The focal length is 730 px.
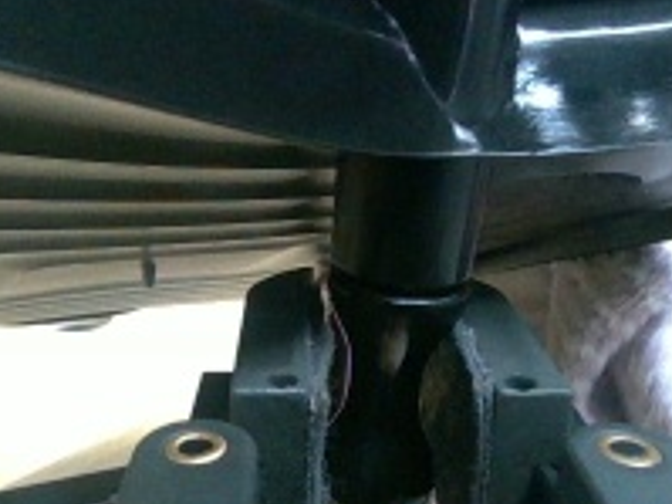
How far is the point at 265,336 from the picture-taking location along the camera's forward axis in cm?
9.0

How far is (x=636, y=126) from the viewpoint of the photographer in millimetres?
87

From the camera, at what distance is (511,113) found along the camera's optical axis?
3.32 inches

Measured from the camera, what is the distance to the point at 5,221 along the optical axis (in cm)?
8.6

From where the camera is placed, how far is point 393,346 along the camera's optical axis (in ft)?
0.308

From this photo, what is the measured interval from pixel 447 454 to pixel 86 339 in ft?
1.404

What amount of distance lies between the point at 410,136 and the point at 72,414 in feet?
1.170

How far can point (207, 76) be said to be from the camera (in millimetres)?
63

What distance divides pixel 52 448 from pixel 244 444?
0.323m

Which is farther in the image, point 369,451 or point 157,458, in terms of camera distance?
point 369,451

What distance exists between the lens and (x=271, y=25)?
2.57 inches

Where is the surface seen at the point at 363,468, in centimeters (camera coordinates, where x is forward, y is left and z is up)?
(9.8, -0.4, -3.0)

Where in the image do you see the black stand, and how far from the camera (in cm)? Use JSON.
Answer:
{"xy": [96, 59], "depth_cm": 5.6}

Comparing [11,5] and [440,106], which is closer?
[11,5]

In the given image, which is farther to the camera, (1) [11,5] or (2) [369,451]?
(2) [369,451]

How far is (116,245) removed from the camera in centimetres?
11.7

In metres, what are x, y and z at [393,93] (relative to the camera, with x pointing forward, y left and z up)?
(0.077, -0.006, 0.016)

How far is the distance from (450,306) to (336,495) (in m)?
0.031
